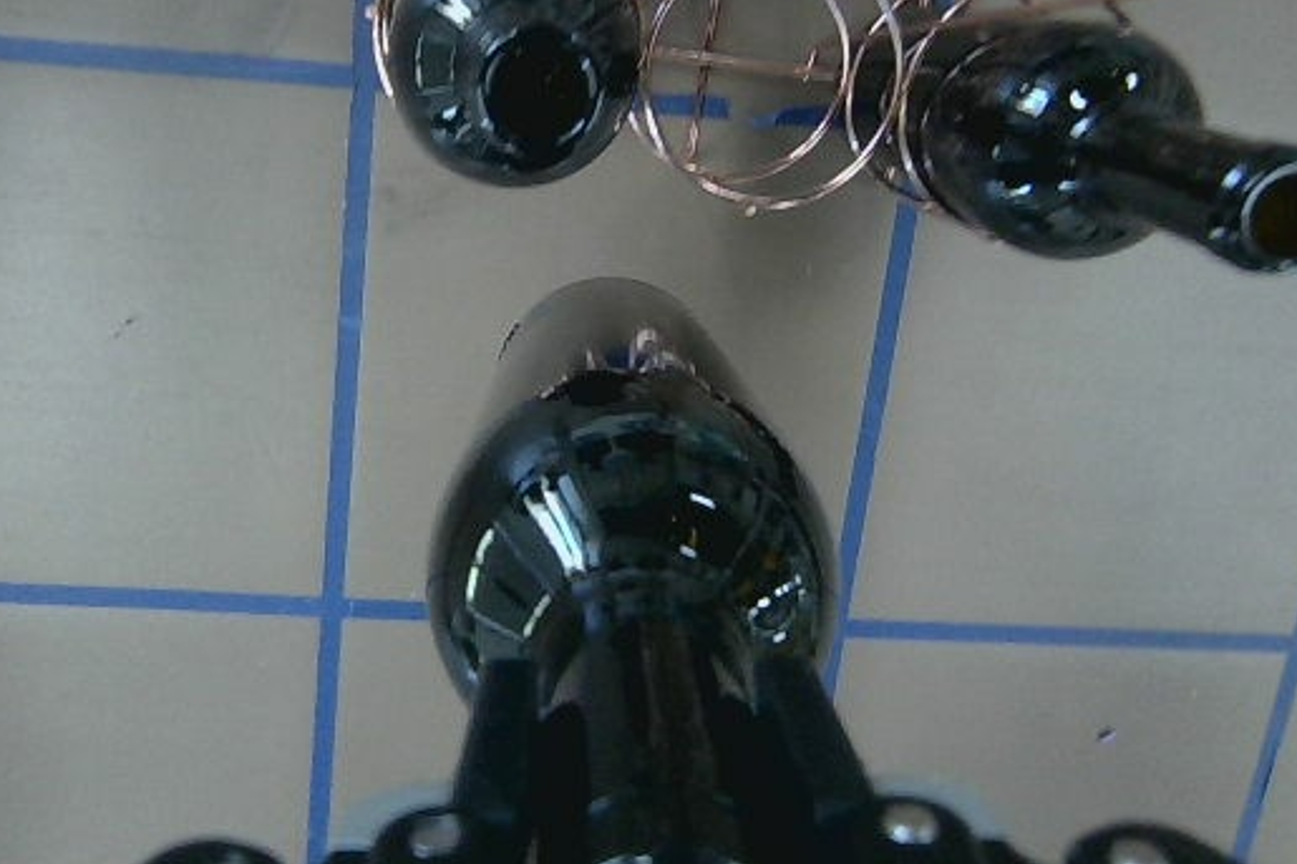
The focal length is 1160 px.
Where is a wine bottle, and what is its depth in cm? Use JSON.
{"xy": [1059, 137], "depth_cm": 32.7}
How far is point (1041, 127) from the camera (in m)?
0.332
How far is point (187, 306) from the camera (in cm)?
49.4
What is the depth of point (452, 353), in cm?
50.7
